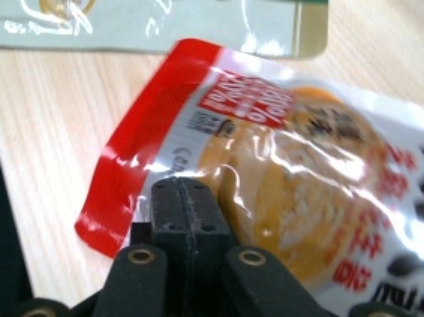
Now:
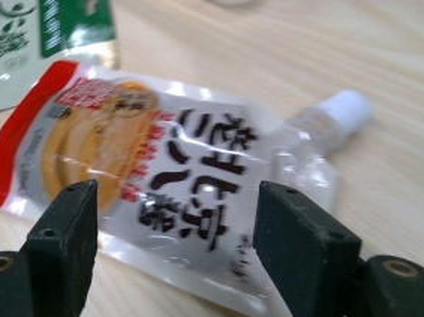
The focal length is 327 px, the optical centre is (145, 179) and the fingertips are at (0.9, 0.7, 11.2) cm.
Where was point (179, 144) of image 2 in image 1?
out of view
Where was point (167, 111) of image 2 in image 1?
[397, 148]
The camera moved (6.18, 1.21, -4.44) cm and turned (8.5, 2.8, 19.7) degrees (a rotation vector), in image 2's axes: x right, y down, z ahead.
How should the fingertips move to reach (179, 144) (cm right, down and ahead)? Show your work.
Same point in image 1: out of view, so can't triangulate
Estimated depth ≈ 13.8 cm
Right of the camera = (x − centre x) × depth ÷ focal length = (179 − 145) × 13.8 ÷ 327 = 1.4 cm
Down from the camera = (y − centre y) × depth ÷ focal length = (144 − 179) × 13.8 ÷ 327 = -1.5 cm
From the fingertips = (right, down, depth) − fingertips = (1.4, -1.5, 13.8) − (0.9, 0.7, 11.2) = (0.5, -2.2, 2.6) cm
Between the fingers? no
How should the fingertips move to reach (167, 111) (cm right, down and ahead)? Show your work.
Same point in image 1: (397, 148)
Lens distortion: small
With the camera's turn undone = (397, 148) rotated by (-8.5, -2.8, -19.7) degrees = (352, 120)
Parallax in x = 352 − 167 = 185 px
Pixels from centre = 352 − 145 = 207 px
Depth = (focal length × move right − pixels from centre × move ahead) ÷ parallax = (327 × 6.18 − 207 × (-4.44)) ÷ 185 = (2020.86 − (-919.08)) ÷ 185 = 2939.94 ÷ 185 = 15.9 cm
Right of the camera = (x − centre x) × depth ÷ focal length = (167 − 145) × 15.9 ÷ 327 = 1.1 cm
Down from the camera = (y − centre y) × depth ÷ focal length = (111 − 179) × 15.9 ÷ 327 = -3.3 cm
From the fingertips = (right, down, depth) − fingertips = (1.1, -3.3, 15.9) − (0.9, 0.7, 11.2) = (0.2, -4.0, 4.7) cm
Between the fingers? no
